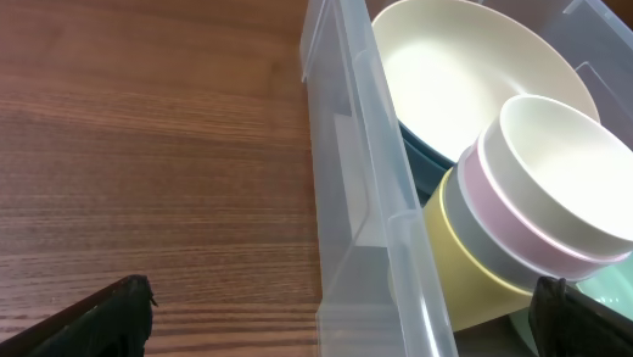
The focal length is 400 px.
The large bowl at (464, 57) lies roughly 33.1 centimetres from the fingertips.
